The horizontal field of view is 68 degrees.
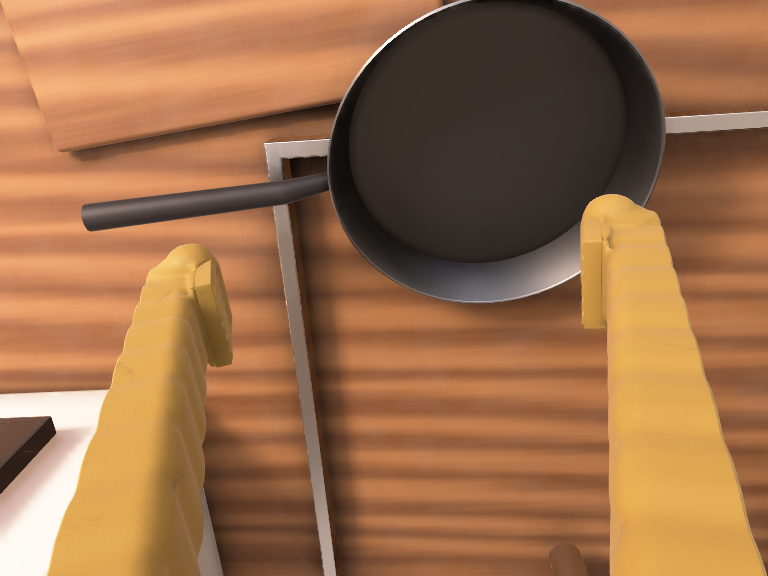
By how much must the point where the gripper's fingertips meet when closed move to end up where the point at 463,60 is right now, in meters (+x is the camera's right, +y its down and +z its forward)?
(0.055, -0.167, 0.208)

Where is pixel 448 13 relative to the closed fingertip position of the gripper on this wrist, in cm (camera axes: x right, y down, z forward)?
(4.1, -19.3, 18.8)

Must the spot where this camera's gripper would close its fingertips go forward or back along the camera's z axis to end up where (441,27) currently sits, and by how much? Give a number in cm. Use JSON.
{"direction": "forward", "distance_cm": 19.4}

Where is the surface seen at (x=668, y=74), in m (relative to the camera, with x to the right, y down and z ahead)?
(0.244, -0.183, 0.492)

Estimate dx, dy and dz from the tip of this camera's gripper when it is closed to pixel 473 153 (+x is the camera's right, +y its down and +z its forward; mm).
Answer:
(70, -106, 255)

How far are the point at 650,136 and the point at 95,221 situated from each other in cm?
43.5

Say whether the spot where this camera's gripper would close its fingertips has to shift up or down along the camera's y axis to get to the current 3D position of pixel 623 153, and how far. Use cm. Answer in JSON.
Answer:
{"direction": "up", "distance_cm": 10.5}

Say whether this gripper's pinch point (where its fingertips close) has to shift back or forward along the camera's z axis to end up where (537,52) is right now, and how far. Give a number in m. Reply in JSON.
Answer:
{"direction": "forward", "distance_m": 0.204}

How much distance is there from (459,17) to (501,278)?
23.1 cm

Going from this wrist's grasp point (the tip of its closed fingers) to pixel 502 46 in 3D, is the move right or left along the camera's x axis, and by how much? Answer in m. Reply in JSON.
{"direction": "right", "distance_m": 0.084}

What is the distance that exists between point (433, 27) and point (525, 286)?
0.24 metres

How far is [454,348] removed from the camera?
596 mm

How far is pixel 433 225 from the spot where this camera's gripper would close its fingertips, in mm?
305

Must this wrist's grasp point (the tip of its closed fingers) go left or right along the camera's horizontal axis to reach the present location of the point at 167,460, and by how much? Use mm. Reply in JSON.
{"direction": "left", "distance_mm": 48}

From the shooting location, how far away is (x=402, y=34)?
39.3 cm

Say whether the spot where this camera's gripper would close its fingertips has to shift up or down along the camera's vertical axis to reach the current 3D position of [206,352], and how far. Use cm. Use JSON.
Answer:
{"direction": "down", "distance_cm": 3.1}

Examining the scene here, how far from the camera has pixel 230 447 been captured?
651mm

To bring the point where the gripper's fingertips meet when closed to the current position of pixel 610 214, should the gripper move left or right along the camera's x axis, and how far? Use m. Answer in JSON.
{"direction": "right", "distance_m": 0.074}

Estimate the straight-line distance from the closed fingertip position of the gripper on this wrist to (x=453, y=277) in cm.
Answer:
31.6

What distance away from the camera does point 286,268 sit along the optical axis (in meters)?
0.54
